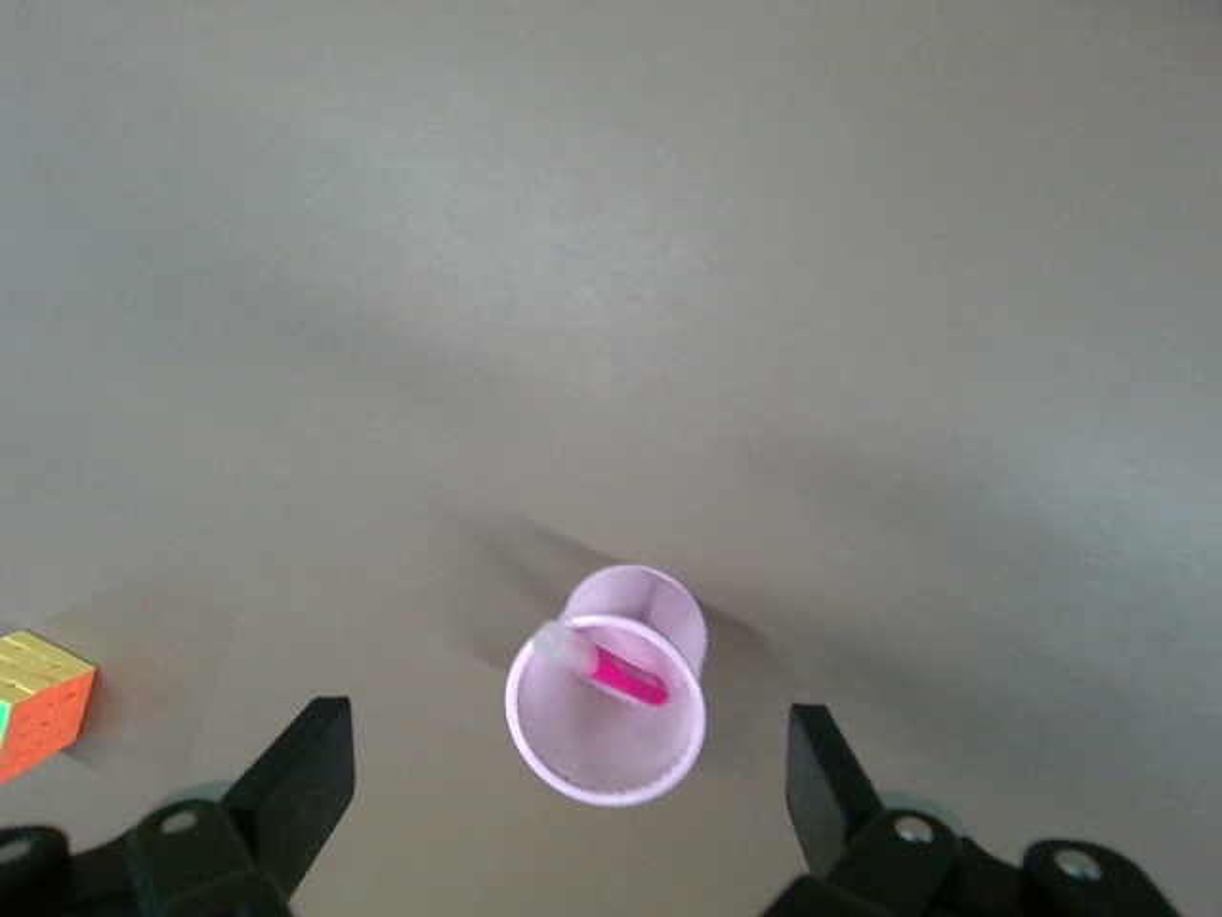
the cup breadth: 8.9 cm.
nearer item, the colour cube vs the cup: The cup.
